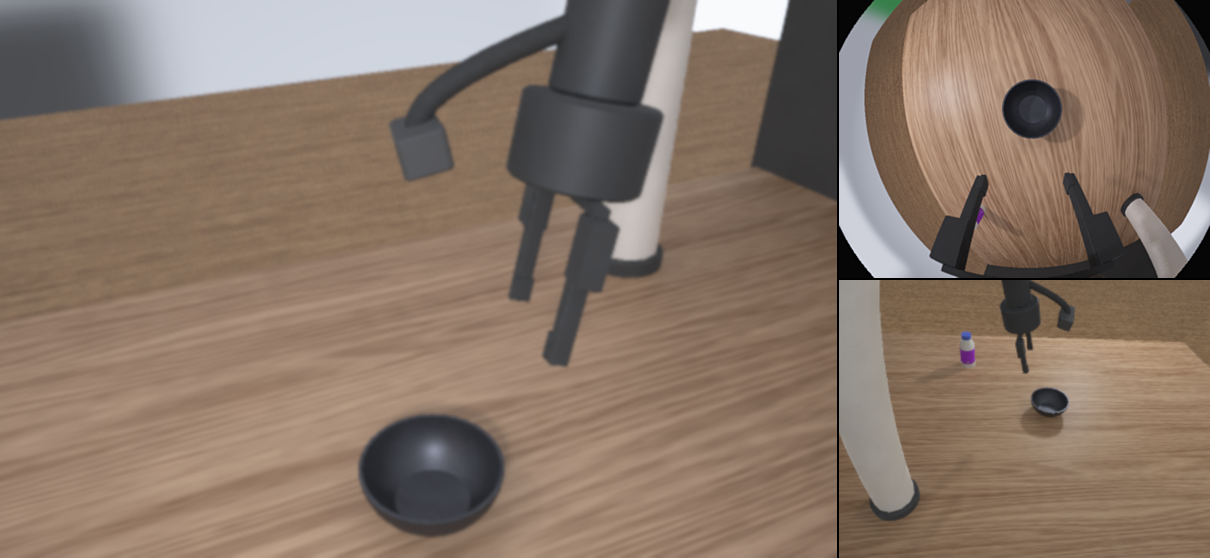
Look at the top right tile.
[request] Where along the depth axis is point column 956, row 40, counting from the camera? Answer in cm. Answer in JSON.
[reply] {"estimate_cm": 23.8}
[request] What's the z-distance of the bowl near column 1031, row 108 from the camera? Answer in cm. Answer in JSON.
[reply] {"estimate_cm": 25.5}
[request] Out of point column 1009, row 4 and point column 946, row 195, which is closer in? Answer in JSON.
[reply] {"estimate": "point column 1009, row 4"}
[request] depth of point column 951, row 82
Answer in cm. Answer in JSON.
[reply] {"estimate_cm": 26.6}
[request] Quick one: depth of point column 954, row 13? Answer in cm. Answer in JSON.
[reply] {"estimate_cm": 21.5}
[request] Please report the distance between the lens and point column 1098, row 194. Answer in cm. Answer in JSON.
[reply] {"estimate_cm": 28.3}
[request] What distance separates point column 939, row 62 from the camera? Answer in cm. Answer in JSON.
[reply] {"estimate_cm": 25.6}
